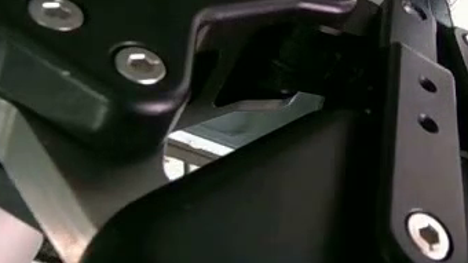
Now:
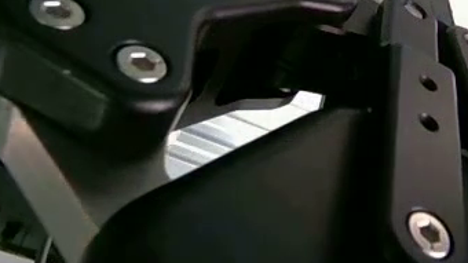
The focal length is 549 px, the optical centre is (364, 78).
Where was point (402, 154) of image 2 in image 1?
on the gripper
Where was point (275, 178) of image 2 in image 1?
on the gripper
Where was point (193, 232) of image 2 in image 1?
on the gripper
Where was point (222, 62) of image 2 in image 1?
on the gripper
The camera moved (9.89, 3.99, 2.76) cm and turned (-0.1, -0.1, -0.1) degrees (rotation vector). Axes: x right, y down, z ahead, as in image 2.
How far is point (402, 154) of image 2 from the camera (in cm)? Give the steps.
Match in image 1: it moves with the camera, so can't triangulate
Estimated depth ≈ 8.0 cm
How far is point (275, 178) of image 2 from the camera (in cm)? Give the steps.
Match in image 1: it moves with the camera, so can't triangulate
Estimated depth ≈ 7.6 cm
